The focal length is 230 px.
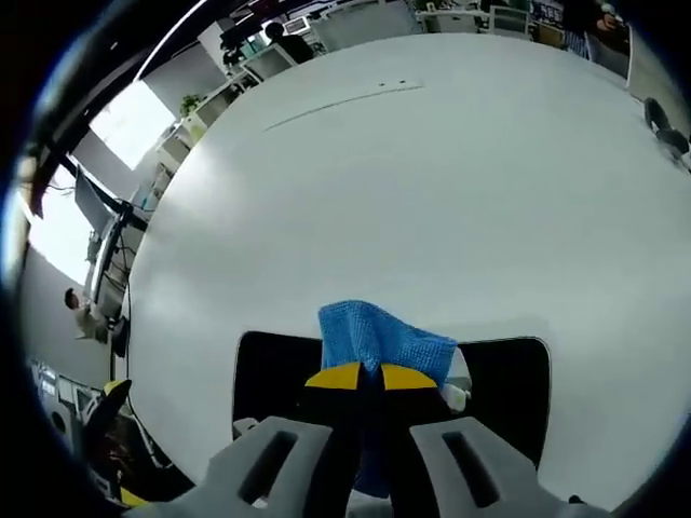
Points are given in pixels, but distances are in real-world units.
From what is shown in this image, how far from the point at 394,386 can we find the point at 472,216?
0.421 feet

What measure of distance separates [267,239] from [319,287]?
82mm

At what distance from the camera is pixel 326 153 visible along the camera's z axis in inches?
9.28

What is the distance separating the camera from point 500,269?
128 millimetres

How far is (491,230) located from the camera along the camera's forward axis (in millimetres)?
140

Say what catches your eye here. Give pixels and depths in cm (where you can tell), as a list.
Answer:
- mirror (270, 372)
- cloth (380, 335): 11.3 cm

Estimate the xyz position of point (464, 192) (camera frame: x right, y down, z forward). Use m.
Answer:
(0.085, -0.056, 0.160)

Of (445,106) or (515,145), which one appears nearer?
(515,145)

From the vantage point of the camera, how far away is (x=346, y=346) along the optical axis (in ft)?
0.377

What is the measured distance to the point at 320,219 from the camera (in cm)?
19.4

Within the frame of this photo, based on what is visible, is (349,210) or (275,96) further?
(275,96)

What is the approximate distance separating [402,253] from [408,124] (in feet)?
0.537

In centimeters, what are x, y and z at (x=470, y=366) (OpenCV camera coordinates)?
(6.3, 5.8, 10.6)

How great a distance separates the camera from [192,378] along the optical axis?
0.169 m

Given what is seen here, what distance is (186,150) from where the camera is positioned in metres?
2.919

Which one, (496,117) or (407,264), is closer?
(407,264)

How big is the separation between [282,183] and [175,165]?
4.457m

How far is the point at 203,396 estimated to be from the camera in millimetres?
156
